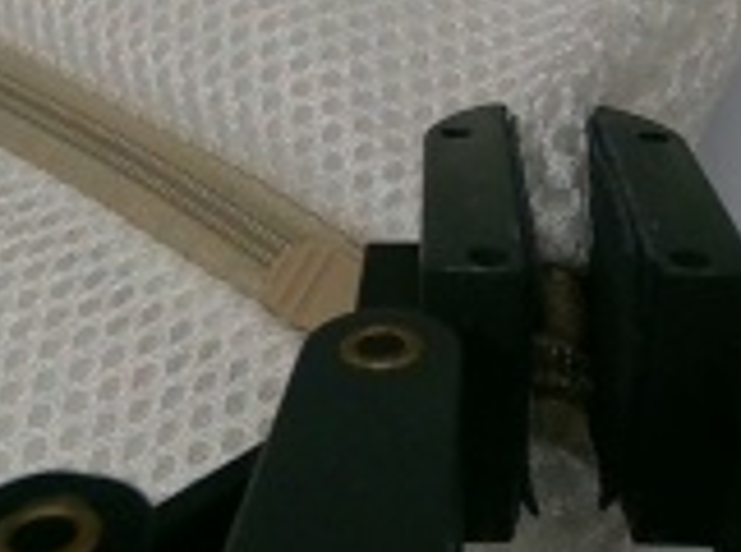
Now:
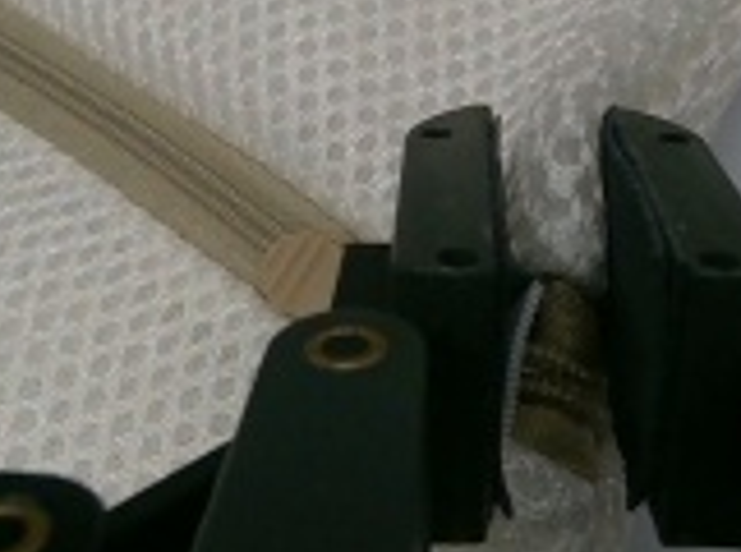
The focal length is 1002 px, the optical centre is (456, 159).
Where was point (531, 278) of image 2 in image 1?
moved
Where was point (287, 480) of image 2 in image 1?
on the gripper
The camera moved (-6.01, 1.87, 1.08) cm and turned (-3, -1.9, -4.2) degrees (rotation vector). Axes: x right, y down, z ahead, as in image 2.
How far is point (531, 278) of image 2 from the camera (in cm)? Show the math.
Match in image 1: it moved, so can't triangulate
Depth by eye ≈ 9.7 cm
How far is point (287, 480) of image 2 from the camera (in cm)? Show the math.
Match in image 1: it moves with the camera, so can't triangulate
Depth by eye ≈ 5.8 cm
